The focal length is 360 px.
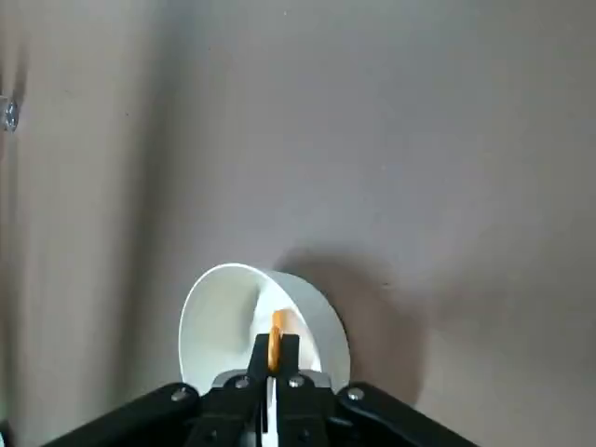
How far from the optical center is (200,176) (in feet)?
0.972

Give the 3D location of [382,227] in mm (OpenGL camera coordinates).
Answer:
(45, -1, -197)

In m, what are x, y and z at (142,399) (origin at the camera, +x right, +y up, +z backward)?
(-0.044, -0.049, -0.101)

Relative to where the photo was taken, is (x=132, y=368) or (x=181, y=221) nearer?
(x=181, y=221)

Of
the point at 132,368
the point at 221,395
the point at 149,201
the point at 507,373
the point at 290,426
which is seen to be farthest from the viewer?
the point at 132,368

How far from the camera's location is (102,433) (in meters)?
0.086

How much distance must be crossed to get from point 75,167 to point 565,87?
1.643 ft

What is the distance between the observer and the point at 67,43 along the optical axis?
1.536 feet

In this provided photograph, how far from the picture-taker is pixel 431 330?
18.2 centimetres

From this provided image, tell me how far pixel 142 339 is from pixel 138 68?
0.271 metres

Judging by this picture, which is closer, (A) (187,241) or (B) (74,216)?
(A) (187,241)

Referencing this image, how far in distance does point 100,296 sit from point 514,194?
1.402ft

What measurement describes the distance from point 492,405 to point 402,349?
0.046m

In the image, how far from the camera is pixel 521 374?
0.517 ft

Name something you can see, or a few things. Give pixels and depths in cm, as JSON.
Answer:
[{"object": "handle", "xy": [275, 338], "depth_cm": 14.1}, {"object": "bowl", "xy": [224, 308], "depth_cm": 24.6}]

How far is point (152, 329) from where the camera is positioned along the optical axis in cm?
34.7

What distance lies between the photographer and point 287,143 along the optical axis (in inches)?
9.41

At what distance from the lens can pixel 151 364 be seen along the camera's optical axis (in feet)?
1.144
